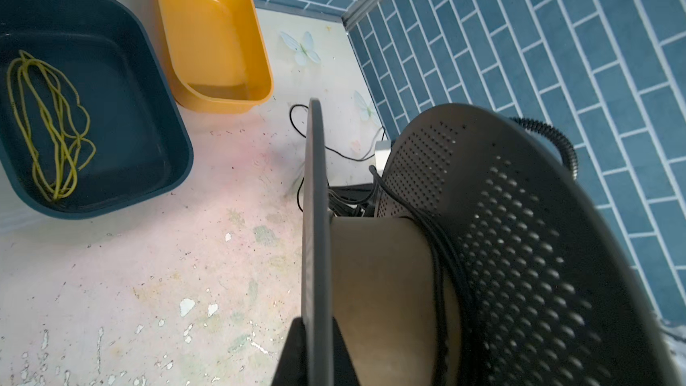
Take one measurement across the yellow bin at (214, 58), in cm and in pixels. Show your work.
Real size ≈ 16.0 cm
Opposite edges: (165, 37), (256, 14)
Size in the image = √((256 - 165)² + (37 - 14)²) = 94 px
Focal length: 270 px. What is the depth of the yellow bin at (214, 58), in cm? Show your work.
Distance = focal length · real size / size in the image = 270 · 16.0 / 94 = 46.0 cm
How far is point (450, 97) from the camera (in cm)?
70.7
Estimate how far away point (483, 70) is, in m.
0.643
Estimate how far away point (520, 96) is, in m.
0.607
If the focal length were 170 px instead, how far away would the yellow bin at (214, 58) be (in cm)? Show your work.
Distance = focal length · real size / size in the image = 170 · 16.0 / 94 = 28.9 cm
